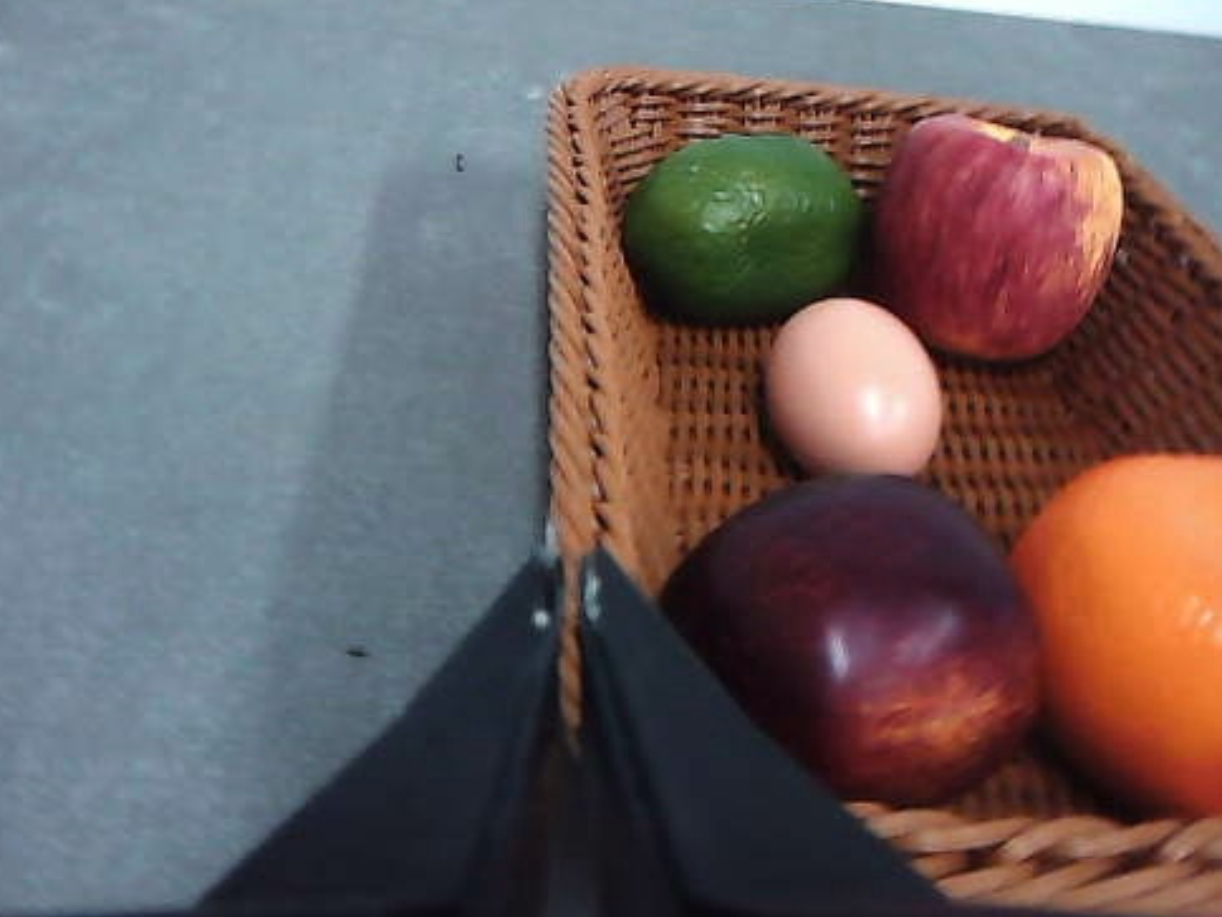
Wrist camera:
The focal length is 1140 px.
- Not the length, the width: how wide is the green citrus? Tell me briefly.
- 0.074 meters
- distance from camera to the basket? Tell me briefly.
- Depth: 0.252 meters.
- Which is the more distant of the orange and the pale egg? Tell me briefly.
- The pale egg lies farther out.
